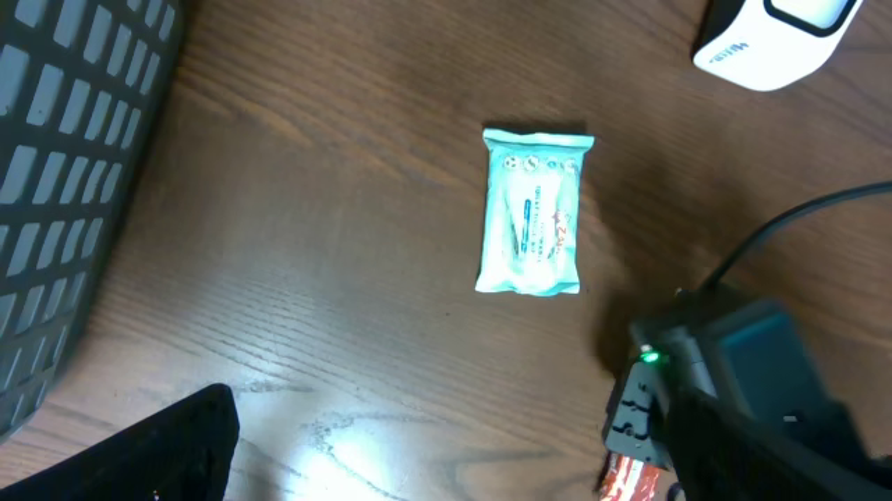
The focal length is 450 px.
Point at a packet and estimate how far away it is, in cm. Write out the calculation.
Position in the image: (527, 265)
Edges: (529, 293), (539, 134)
Size in the image = √((539 - 529)² + (293 - 134)²) = 159 px
Physical size ≈ 12.8 cm
Depth = focal length · physical size / size in the image = 450 · 12.8 / 159 = 36.2 cm
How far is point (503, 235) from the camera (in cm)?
35.8
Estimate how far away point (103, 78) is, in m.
0.234
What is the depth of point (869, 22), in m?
0.437
